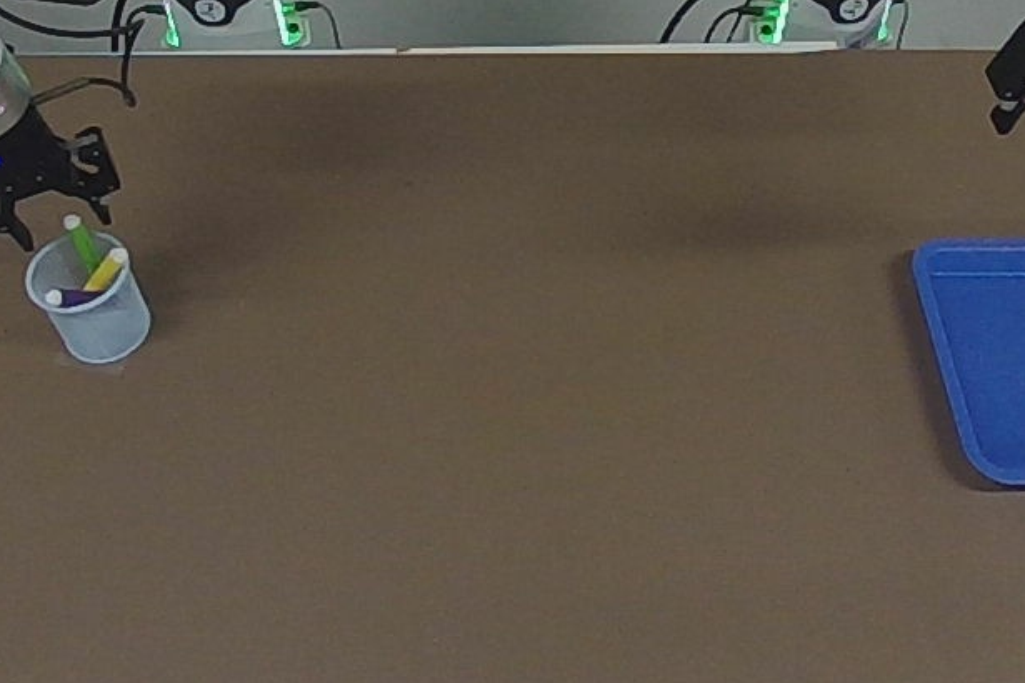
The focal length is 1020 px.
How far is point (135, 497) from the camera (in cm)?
91.5
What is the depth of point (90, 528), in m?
0.898
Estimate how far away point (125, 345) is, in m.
0.992
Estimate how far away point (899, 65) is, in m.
1.242
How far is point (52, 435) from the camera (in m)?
0.945
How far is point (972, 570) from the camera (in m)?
0.886
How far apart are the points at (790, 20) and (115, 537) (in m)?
1.019
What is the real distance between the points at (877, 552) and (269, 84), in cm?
83.1
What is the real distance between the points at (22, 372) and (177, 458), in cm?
18.7
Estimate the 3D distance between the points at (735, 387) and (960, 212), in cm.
34.3
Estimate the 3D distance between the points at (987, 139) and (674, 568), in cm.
63.3
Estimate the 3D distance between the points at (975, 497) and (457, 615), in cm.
47.4
